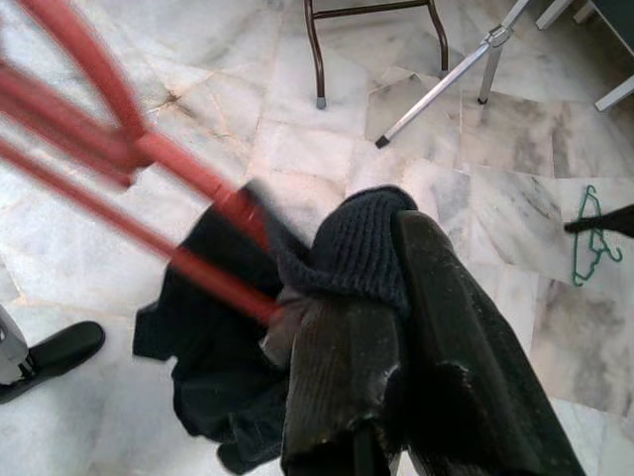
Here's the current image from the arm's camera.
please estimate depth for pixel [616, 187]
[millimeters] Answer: 1141
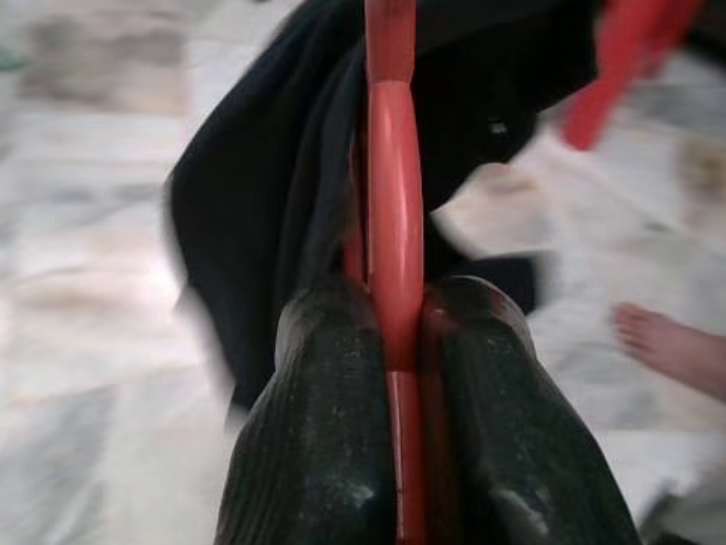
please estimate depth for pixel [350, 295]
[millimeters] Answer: 81
